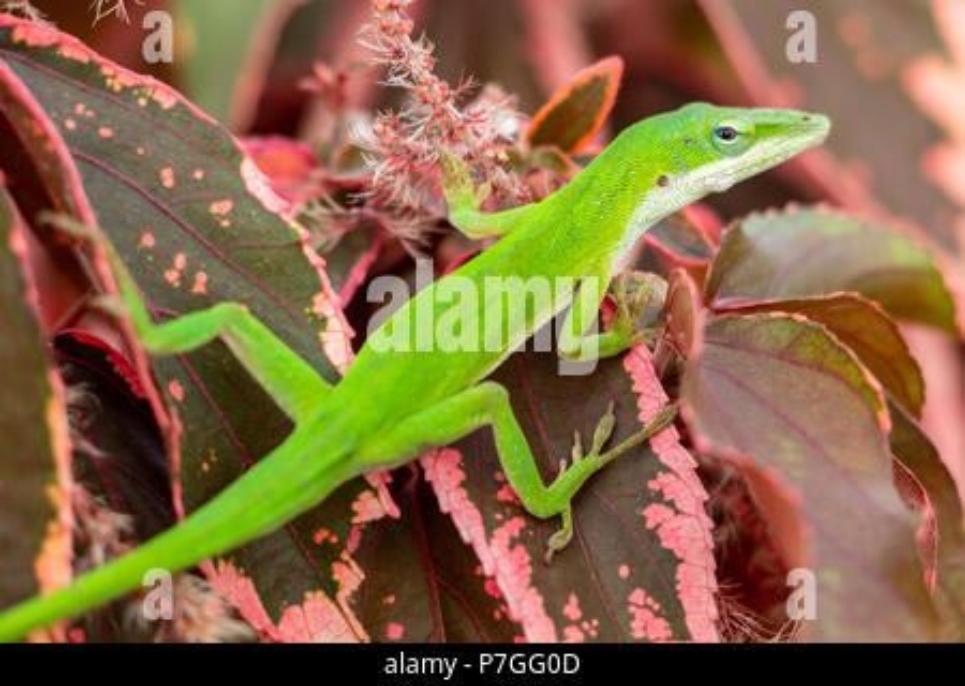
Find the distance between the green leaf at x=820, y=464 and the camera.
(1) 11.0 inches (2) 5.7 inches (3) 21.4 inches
2
